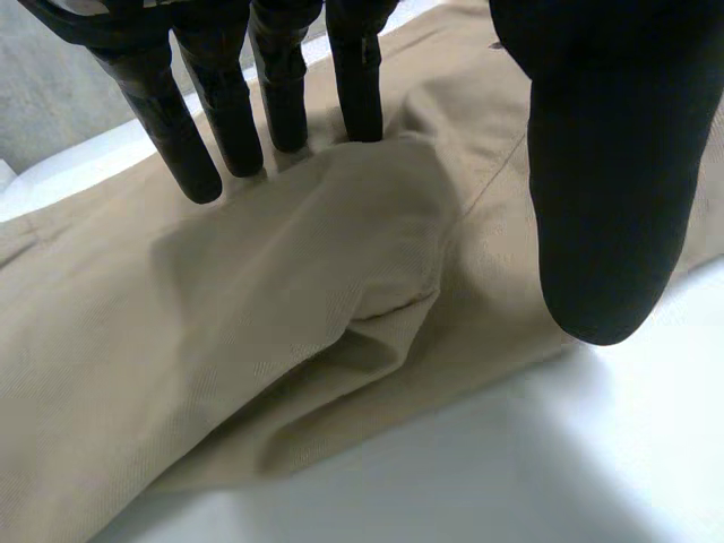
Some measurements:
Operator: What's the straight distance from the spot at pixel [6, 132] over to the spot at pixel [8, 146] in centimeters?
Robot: Best guess: 1.8 centimetres.
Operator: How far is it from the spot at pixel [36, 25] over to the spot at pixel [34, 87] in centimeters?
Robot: They're about 7.4 centimetres apart.
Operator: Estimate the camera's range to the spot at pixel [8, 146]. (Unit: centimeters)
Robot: Depth: 58.6 centimetres.
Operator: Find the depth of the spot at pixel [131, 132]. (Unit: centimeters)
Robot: It's about 57.6 centimetres away.
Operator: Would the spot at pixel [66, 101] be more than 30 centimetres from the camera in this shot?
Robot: Yes
